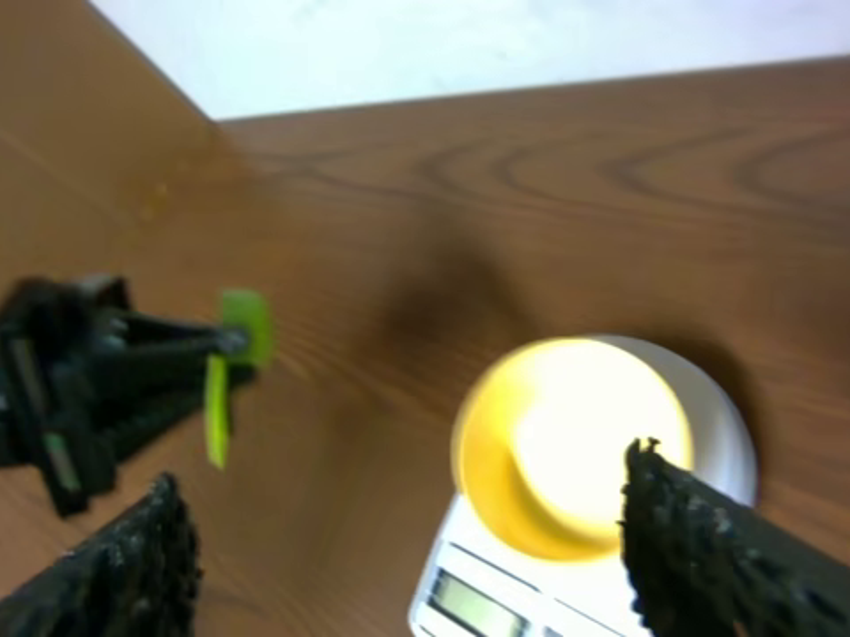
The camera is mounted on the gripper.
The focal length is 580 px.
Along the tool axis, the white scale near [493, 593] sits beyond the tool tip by 167mm.
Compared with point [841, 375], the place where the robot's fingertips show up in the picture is lower.
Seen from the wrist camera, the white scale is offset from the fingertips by 61mm to the right.
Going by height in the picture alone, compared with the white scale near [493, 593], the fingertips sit higher.
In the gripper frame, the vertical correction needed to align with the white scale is 218mm down.
